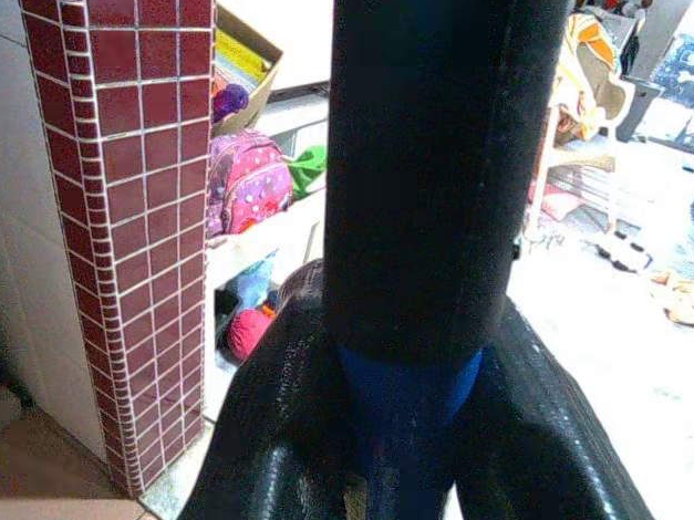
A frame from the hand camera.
In the depth comparison of the surface at (21, 117) and the surface at (91, 428), the closer one is the surface at (21, 117).
In this image, the depth of the surface at (229, 325) is roughly 109 centimeters.
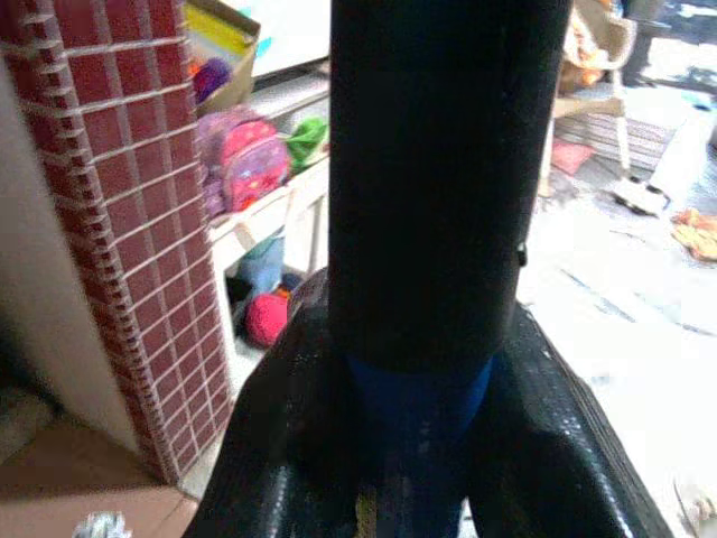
In the depth comparison of the surface at (681, 491) and the surface at (67, 261), the closer one is the surface at (67, 261).
In this image, the depth of the surface at (18, 140) is roughly 49 centimeters.
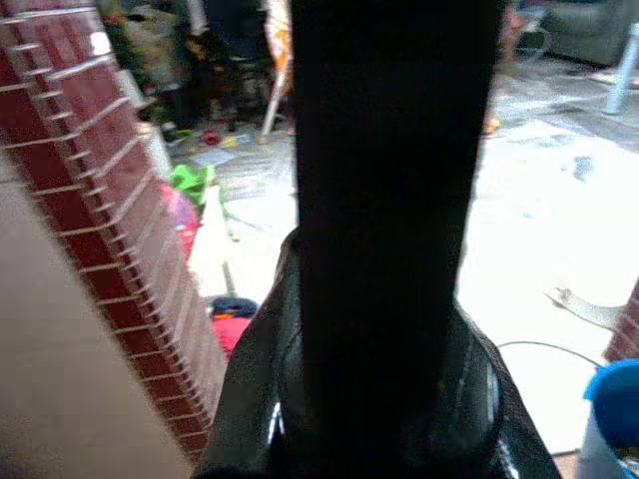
In the depth comparison of the surface at (174, 289) and the surface at (583, 355), the closer one is the surface at (174, 289).
In this image, the depth of the surface at (165, 366) is roughly 57 centimeters.
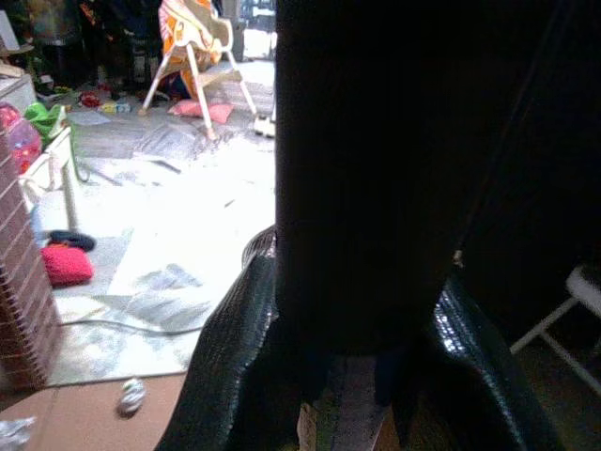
In the depth comparison of the surface at (118, 366) and the surface at (334, 423), the closer one is the surface at (334, 423).
In this image, the depth of the surface at (382, 407) is roughly 7 centimeters.
